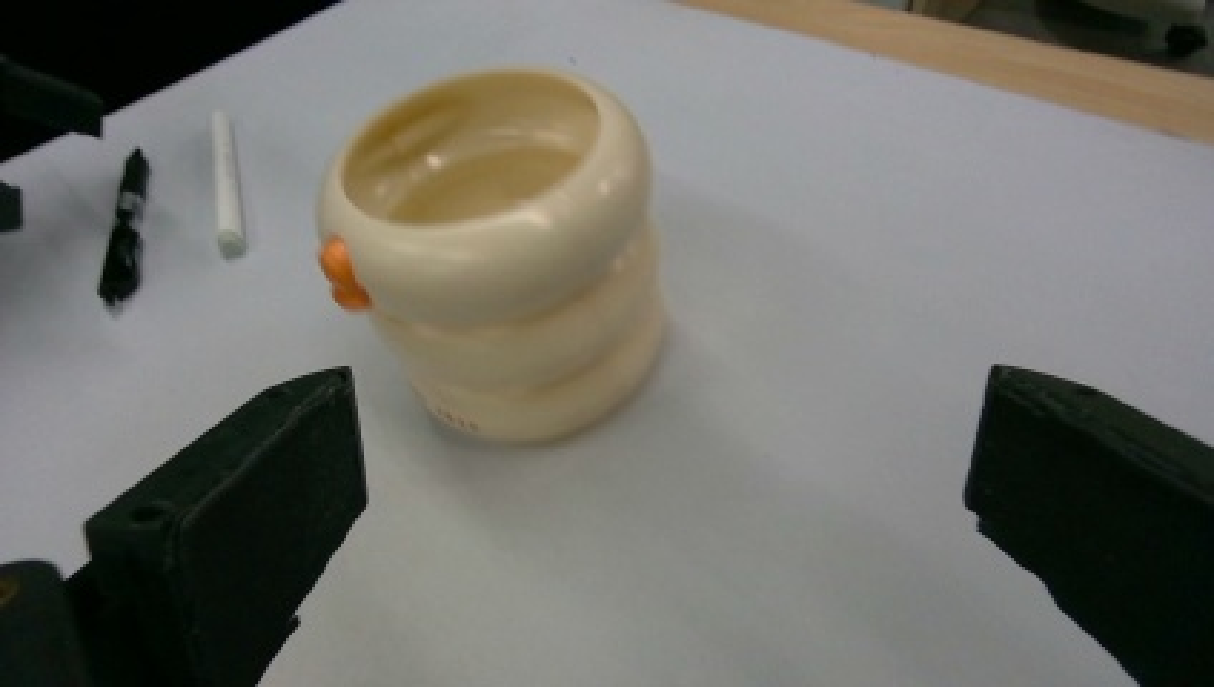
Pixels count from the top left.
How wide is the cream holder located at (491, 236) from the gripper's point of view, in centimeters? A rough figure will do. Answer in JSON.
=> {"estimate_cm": 10}
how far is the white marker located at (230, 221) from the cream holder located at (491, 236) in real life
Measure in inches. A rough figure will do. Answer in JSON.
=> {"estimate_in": 9}
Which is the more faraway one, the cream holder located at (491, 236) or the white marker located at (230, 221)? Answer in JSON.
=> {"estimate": "white marker"}
